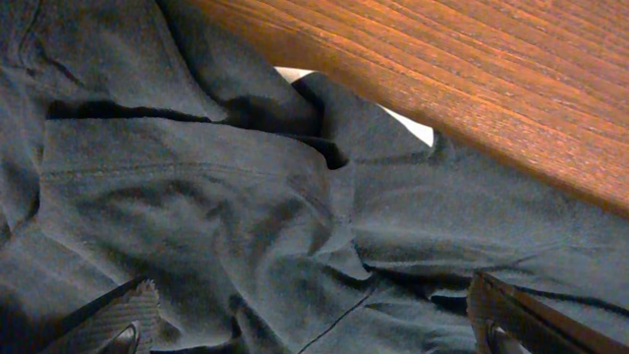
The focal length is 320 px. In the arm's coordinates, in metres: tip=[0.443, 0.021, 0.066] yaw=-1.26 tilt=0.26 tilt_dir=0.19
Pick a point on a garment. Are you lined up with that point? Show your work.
Garment: at (217, 180)
Going straight down, the gripper lands at: (309, 216)
Offset right in the image ≈ -0.046 m
Offset up in the image ≈ 0.018 m
Image right, in the arm's axes = (cos(yaw), sin(yaw)) = (cos(-1.26), sin(-1.26)) = (0.306, -0.952)
Image up, in the arm's axes = (-sin(yaw), cos(yaw)) = (0.952, 0.306)
Move = offset right · image right + offset up · image up = -0.046 · (0.306, -0.952) + 0.018 · (0.952, 0.306) = (0.003, 0.049) m
Goal = tip + move = (0.443, 0.021) + (0.003, 0.049) = (0.446, 0.070) m
Distance to move = √(0.003² + 0.049²) = 0.049 m
Lined up (within 0.02 m)? 0.049 ≥ 0.02, so no
